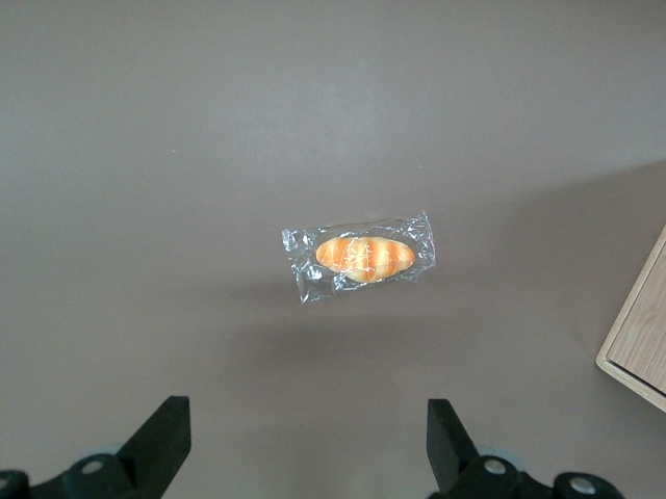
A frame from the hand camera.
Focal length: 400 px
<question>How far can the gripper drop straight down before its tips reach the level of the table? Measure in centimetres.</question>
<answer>~39.3 cm.</answer>
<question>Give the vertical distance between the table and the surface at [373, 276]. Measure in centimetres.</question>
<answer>~2.3 cm.</answer>
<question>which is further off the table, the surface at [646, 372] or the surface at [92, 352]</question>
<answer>The surface at [646, 372].</answer>
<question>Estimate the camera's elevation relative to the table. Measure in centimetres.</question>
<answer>~54.8 cm.</answer>
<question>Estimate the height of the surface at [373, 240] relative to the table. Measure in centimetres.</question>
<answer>~1.7 cm.</answer>
